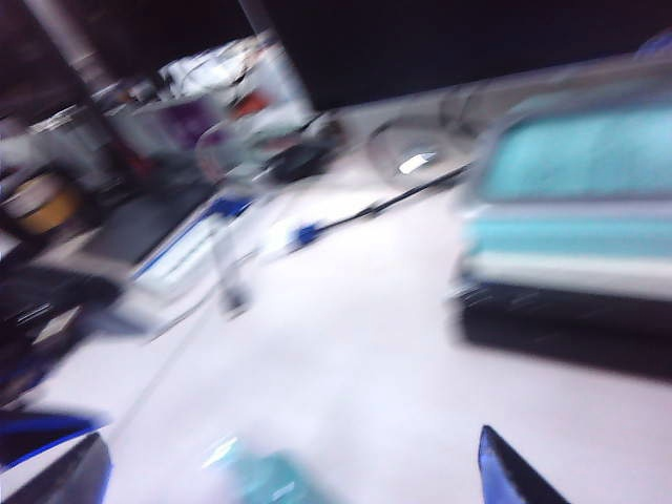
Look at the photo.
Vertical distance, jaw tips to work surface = 25.4 centimeters
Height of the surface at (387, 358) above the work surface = 0.0 centimeters
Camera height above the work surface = 33.3 centimeters
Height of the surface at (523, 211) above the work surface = 10.3 centimeters
